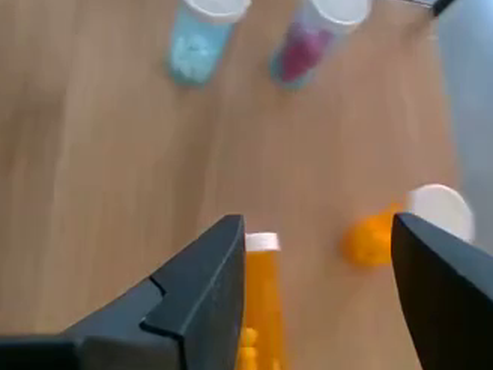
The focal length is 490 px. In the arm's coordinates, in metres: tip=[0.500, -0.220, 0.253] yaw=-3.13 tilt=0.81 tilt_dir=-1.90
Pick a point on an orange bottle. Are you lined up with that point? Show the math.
Orange bottle: at (262, 366)
Spot straight below the gripper: (174, 311)
Offset right in the picture: about 0.000 m
Offset up in the picture: about -0.029 m
Picture right, in the arm's axes = (cos(yaw), sin(yaw)) = (cos(-3.13), sin(-3.13)) = (-1.000, -0.012)
Picture up, in the arm's axes = (-sin(yaw), cos(yaw)) = (0.012, -1.000)
Move = offset right * picture right + offset up * picture up = 0.000 * (-1.000, -0.012) + (-0.029) * (0.012, -1.000) = (0.000, 0.029) m
Target = tip + move = (0.500, -0.220) + (0.000, 0.029) = (0.500, -0.191) m
Length of the move = sqrt(0.000^2 + 0.029^2) = 0.029 m
Lined up (within 0.02 m)? 0.029 >= 0.02, so no
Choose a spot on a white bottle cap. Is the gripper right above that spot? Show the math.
White bottle cap: at (436, 202)
Spot straight below the gripper: (174, 311)
Offset right in the picture: about 0.062 m
Offset up in the picture: about 0.024 m
Picture right, in the arm's axes = (cos(yaw), sin(yaw)) = (cos(-3.13), sin(-3.13)) = (-1.000, -0.012)
Picture up, in the arm's axes = (-sin(yaw), cos(yaw)) = (0.012, -1.000)
Move = offset right * picture right + offset up * picture up = 0.062 * (-1.000, -0.012) + 0.024 * (0.012, -1.000) = (-0.062, -0.025) m
Target = tip + move = (0.500, -0.220) + (-0.062, -0.025) = (0.438, -0.245) m
Length of the move = sqrt((-0.062)^2 + (-0.025)^2) = 0.067 m
Lined up (within 0.02 m)? 0.067 >= 0.02, so no
